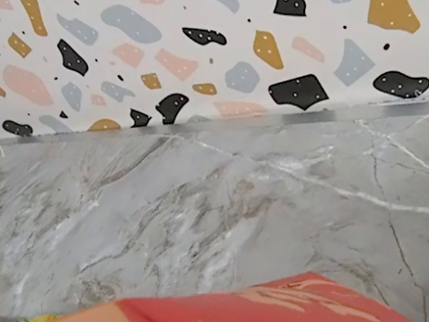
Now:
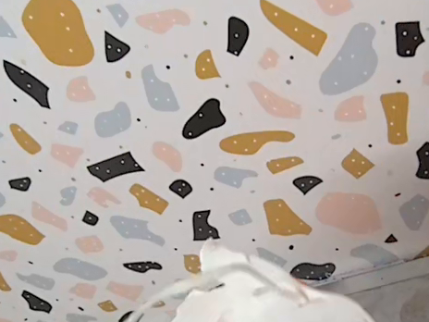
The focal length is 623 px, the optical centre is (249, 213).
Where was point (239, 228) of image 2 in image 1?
[333, 6]
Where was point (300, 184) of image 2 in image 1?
out of view
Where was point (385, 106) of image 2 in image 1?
out of view
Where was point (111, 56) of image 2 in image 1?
out of view
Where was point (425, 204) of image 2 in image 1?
out of view
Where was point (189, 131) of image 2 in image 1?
out of view
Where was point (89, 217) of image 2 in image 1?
out of view
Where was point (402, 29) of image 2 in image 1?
out of view
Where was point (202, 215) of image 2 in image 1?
out of view
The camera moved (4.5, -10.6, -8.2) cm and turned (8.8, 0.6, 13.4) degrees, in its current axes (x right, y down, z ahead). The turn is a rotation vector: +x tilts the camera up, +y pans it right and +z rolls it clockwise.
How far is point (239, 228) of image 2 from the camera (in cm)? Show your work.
Match in image 1: (333, 6)
Lens distortion: small, but non-square pixels can throw off triangulation
Estimated depth ~ 62.0 cm
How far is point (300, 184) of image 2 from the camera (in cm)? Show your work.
Match in image 1: out of view, so can't triangulate
Estimated depth ~ 56.9 cm
